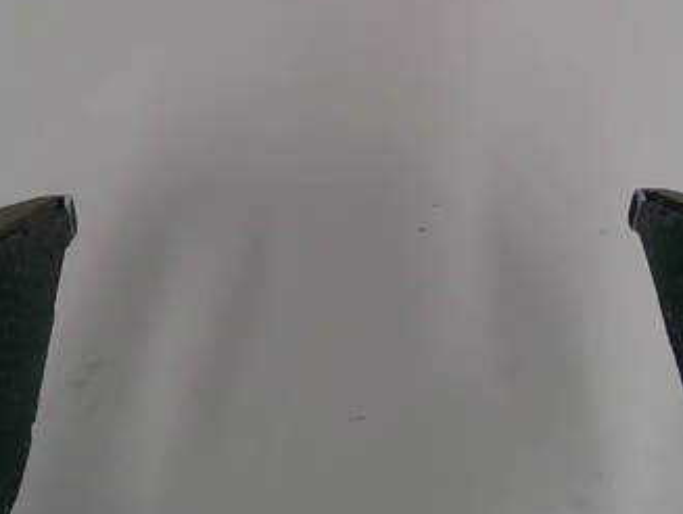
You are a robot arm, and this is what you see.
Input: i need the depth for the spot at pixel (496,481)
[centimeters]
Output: 15.1cm
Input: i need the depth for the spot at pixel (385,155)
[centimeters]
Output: 20.4cm
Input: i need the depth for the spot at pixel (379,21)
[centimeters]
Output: 24.4cm
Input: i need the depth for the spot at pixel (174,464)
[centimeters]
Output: 14.9cm
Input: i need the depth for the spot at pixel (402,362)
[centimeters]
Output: 16.6cm
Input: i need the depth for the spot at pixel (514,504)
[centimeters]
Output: 14.9cm
